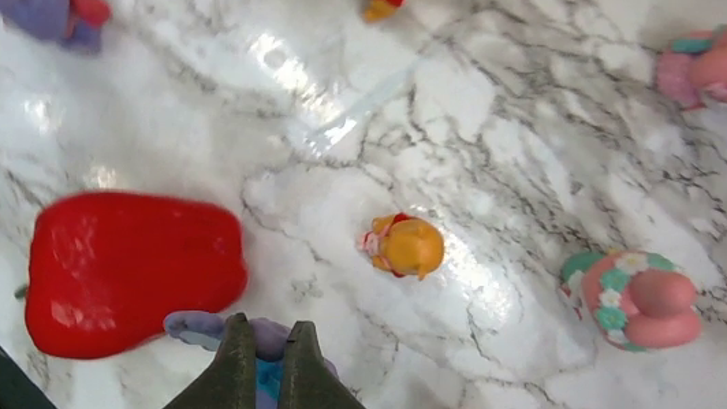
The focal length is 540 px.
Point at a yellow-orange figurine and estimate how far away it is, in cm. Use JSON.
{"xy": [405, 245], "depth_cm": 22.3}
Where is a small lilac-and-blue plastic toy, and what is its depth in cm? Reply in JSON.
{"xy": [190, 327], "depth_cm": 16.2}
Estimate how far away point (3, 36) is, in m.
0.26
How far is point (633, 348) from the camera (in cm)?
21.8
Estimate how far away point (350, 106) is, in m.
0.26
